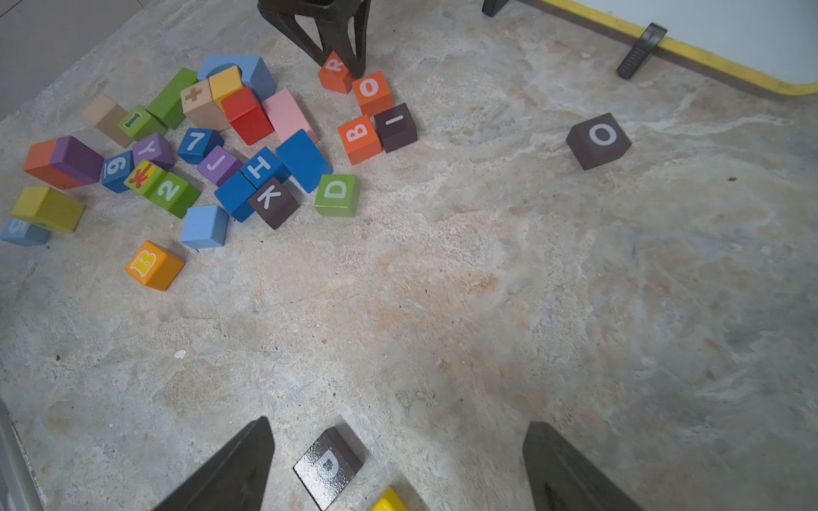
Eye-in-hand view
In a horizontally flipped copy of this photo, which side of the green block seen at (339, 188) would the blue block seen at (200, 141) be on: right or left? right
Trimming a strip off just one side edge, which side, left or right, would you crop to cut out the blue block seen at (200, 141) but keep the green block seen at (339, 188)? left
